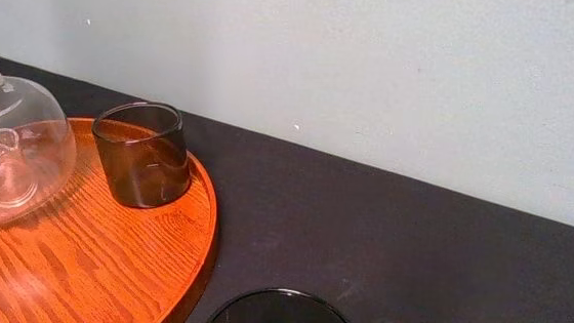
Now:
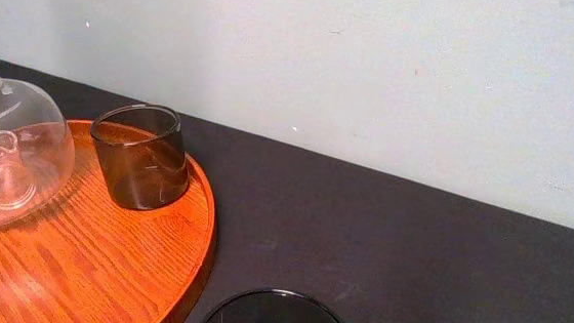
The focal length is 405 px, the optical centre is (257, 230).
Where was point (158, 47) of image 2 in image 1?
[159, 44]
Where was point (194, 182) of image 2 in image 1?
[196, 180]
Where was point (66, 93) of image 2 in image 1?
[67, 91]
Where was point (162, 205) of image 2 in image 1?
[164, 203]
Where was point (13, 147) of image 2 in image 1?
[15, 144]
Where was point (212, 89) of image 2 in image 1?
[214, 87]
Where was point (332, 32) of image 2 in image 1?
[335, 29]
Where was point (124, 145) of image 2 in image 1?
[126, 142]
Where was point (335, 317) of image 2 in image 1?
[338, 316]
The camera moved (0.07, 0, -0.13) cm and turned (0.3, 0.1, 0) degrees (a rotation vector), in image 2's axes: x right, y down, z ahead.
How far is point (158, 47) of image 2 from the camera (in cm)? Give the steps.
Match in image 1: (159, 44)
Lens distortion: small
Without the rotation = (159, 44) rotated by (-0.3, -0.1, 0) degrees = (158, 46)
Parallax in y = 46 - 47 = -1 px, too small to triangulate
Estimated depth: about 44.9 cm
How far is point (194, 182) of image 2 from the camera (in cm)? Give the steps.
Match in image 1: (196, 180)
Lens distortion: small
Without the rotation = (196, 180) rotated by (-0.3, -0.1, 0) degrees = (195, 182)
Parallax in x = 195 - 194 = 1 px, too small to triangulate
Estimated depth: about 34.7 cm
